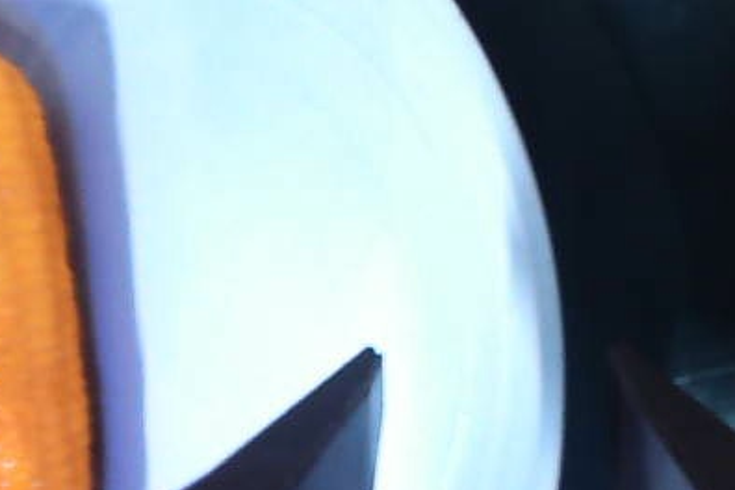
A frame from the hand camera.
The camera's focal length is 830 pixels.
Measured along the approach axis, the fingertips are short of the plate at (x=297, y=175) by 0.06 meters.
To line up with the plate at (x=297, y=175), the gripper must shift left.
